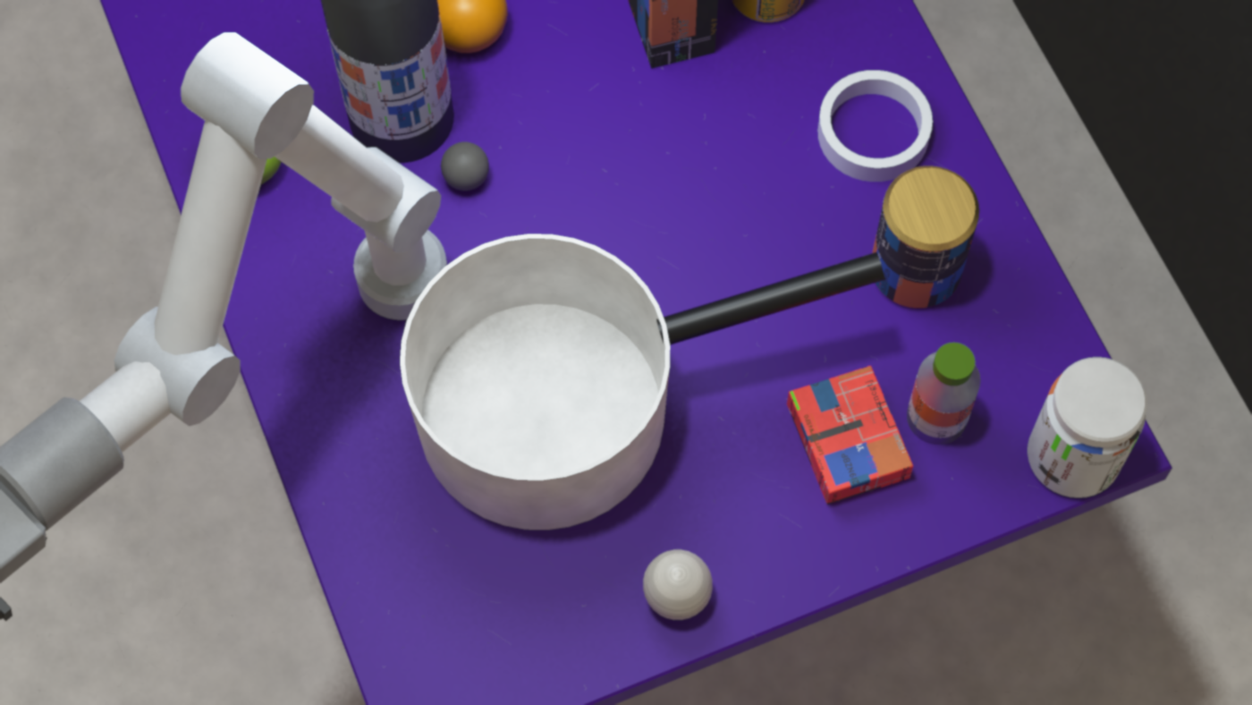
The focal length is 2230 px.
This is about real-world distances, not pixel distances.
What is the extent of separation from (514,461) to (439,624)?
14.2 centimetres

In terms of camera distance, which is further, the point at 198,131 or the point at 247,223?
the point at 198,131

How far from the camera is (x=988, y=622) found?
2.316 m

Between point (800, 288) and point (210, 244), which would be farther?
point (800, 288)

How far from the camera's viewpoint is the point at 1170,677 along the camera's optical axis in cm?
229.1

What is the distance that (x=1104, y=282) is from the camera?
8.124 ft

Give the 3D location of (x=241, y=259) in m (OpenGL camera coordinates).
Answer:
(-0.313, 0.075, -1.816)

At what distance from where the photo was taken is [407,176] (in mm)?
1665

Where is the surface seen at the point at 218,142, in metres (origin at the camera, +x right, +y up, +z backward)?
(-0.255, 0.131, -1.394)

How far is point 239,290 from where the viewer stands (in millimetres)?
1805

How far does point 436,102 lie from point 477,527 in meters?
0.347

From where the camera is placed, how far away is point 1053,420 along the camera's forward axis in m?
1.649

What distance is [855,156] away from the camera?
5.991 ft

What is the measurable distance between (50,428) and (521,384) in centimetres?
44.9

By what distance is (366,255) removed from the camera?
1.778 m

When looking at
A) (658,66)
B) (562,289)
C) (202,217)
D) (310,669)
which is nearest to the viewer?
(202,217)

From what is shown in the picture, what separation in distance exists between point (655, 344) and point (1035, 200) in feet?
3.059
